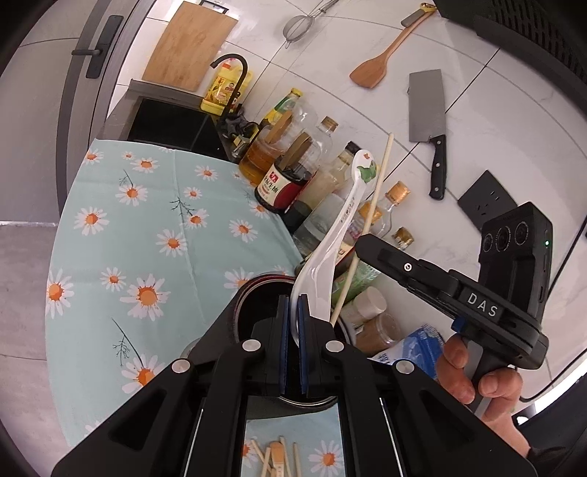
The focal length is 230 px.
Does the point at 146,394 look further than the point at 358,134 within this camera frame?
No

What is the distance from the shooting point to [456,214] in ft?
1.063

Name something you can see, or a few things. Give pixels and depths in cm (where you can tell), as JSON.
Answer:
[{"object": "daisy-print cloth", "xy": [147, 228], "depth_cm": 30.6}, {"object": "cleaver", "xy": [427, 110], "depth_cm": 33.3}, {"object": "dark round utensil holder", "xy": [253, 294], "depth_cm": 15.9}, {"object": "white ceramic spoon", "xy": [339, 228], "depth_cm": 14.5}, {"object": "chopstick", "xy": [369, 216]}]

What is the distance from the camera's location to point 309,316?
9.8 centimetres

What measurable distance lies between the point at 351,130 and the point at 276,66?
56.2 centimetres

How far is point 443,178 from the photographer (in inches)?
12.85

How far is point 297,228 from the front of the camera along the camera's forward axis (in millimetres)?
519

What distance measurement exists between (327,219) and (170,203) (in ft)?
1.018

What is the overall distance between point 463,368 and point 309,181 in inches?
17.35

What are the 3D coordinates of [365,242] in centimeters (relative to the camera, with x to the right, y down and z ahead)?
(5.0, -0.2, 15.6)

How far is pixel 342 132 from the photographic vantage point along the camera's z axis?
1.646 feet

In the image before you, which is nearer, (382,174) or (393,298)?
(382,174)

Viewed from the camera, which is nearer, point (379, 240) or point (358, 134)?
point (379, 240)

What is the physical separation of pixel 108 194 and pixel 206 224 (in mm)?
198

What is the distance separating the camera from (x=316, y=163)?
0.476 meters

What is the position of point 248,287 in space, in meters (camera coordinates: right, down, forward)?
(-0.031, 0.029, 0.150)

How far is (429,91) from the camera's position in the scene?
1.059ft

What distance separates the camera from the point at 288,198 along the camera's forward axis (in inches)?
20.62
